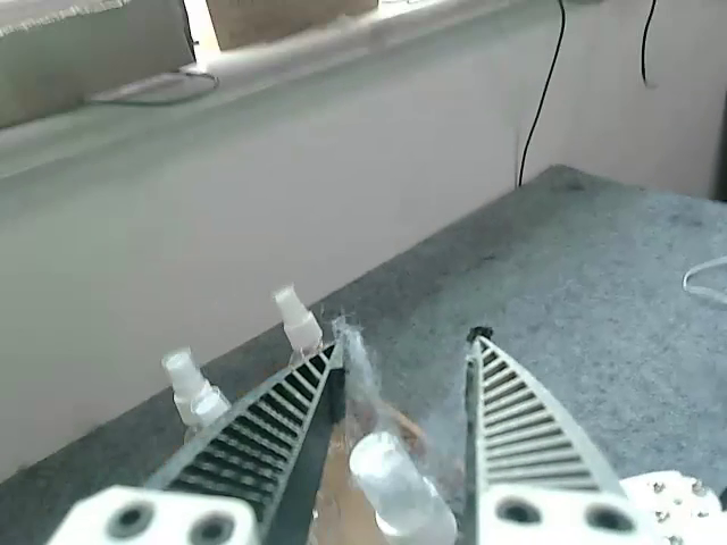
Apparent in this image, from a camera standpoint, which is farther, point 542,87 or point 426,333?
point 542,87

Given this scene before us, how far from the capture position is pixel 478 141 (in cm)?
67.0

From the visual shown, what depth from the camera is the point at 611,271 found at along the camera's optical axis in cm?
53.6

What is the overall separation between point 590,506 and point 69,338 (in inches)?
18.51

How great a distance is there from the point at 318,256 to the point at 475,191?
25.4 cm

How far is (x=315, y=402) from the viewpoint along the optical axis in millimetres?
112

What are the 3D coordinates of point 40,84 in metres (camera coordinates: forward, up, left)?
(0.344, 0.126, 0.217)

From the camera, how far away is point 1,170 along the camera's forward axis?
360 mm

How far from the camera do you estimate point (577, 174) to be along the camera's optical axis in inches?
29.25

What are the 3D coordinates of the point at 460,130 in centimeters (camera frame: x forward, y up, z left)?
(64.4, 17.9, -12.2)

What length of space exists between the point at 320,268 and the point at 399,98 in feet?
0.688

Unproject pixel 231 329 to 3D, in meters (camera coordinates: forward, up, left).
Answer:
(0.538, -0.060, 0.139)

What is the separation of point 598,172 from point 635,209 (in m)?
0.240

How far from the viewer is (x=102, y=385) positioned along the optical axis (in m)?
0.476

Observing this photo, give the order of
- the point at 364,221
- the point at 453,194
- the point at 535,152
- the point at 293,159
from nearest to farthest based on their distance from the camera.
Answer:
the point at 293,159
the point at 364,221
the point at 453,194
the point at 535,152

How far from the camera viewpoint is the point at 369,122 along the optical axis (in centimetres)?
55.8

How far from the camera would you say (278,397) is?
4.35 inches

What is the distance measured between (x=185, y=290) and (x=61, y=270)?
10.6 centimetres

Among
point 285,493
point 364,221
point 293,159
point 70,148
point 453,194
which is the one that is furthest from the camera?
point 453,194

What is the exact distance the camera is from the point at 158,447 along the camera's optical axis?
0.450 m

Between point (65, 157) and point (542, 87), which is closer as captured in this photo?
point (65, 157)

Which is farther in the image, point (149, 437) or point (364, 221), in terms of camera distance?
point (364, 221)

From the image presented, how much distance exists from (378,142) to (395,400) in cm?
28.9
